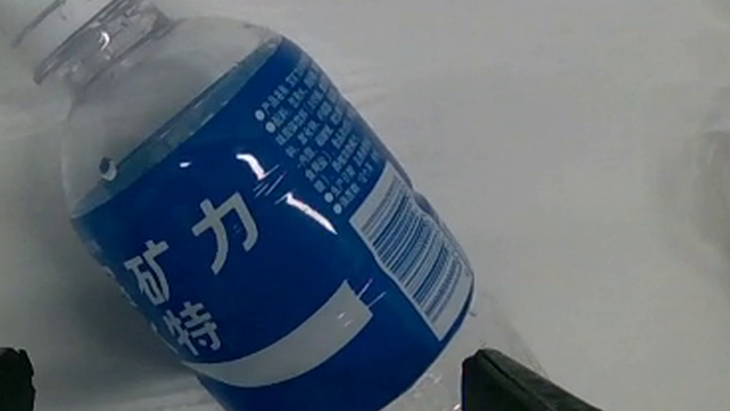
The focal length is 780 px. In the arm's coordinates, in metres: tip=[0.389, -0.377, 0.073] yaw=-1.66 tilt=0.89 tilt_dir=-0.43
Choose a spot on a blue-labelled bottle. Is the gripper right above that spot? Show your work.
Blue-labelled bottle: pixel (252, 259)
Where the gripper would land: (247, 363)
Gap right in the picture ≈ -0.002 m
Gap up in the picture ≈ 0.020 m
Picture right, in the arm's axes = (cos(yaw), sin(yaw)) = (cos(-1.66), sin(-1.66)) = (-0.089, -0.996)
Picture up, in the arm's axes = (-sin(yaw), cos(yaw)) = (0.996, -0.089)
Move = gap right × picture right + gap up × picture up = -0.002 × (-0.089, -0.996) + 0.020 × (0.996, -0.089) = (0.020, 0.000) m
New position = tip + move = (0.389, -0.377) + (0.020, 0.000) = (0.409, -0.377) m
Distance to move = √(0.020² + 0.000²) = 0.02000 m
Lined up (within 0.02 m)? 0.02000 ≥ 0.02, so no
